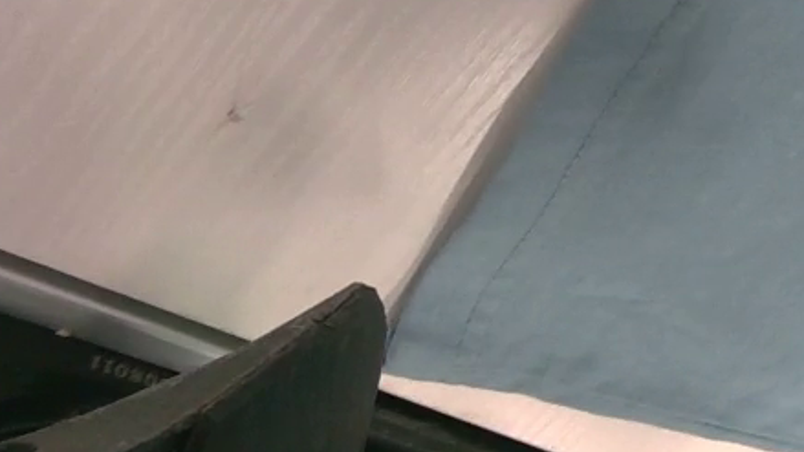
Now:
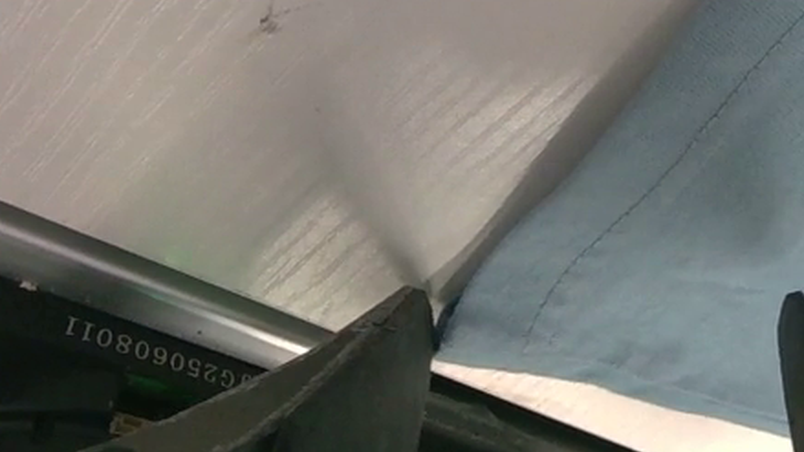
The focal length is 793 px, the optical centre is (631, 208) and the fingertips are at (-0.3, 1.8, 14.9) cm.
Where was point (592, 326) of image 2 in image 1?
[514, 340]
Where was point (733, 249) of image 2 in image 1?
[619, 266]
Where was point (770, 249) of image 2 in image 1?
[650, 264]
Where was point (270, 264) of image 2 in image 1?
[249, 305]
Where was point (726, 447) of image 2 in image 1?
out of view
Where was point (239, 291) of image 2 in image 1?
[227, 330]
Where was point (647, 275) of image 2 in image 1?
[551, 292]
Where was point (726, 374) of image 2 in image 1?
[639, 379]
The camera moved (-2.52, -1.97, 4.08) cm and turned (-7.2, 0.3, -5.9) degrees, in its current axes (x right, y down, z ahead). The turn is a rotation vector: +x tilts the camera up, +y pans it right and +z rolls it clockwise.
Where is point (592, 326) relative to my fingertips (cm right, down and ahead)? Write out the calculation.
Match in image 1: (514, 340)
Lens distortion: small
With the camera's turn undone = (514, 340) rotated by (7.2, -0.3, 5.9) degrees = (503, 227)
Shift in y = 227 - 326 = -99 px
Pixels from centre = 227 - 208 = 19 px
Depth = (focal length * move down - pixels from centre * move ahead) / shift = (793 * (-1.97) - 19 * 4.08) / (-99) = (-1562.21 - 77.52) / (-99) = -1639.73 / (-99) = 16.6 cm
Right of the camera = (x - centre x) * depth / focal length = (592 - 631) * 16.6 / 793 = -0.8 cm
Down from the camera = (y - centre y) * depth / focal length = (326 - 208) * 16.6 / 793 = 2.5 cm
Offset = (right, down, depth) - fingertips = (-0.8, 2.5, 16.6) - (-0.3, 1.8, 14.9) = (-0.5, 0.7, 1.7) cm
Between the fingers? maybe
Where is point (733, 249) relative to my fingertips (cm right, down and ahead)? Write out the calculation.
Match in image 1: (619, 266)
Lens distortion: small
With the camera's turn undone = (619, 266) rotated by (7.2, -0.3, 5.9) degrees = (614, 165)
Shift in x = 614 - 733 = -119 px
Pixels from centre = 614 - 631 = -17 px
Depth = (focal length * move right - pixels from centre * move ahead) / shift = (793 * (-2.52) - (-17) * 4.08) / (-119) = (-1998.36 - (-69.36)) / (-119) = -1929 / (-119) = 16.2 cm
Right of the camera = (x - centre x) * depth / focal length = (733 - 631) * 16.2 / 793 = 2.1 cm
Down from the camera = (y - centre y) * depth / focal length = (249 - 208) * 16.2 / 793 = 0.8 cm
Offset = (right, down, depth) - fingertips = (2.1, 0.8, 16.2) - (-0.3, 1.8, 14.9) = (2.4, -1.0, 1.3) cm
Between the fingers? no
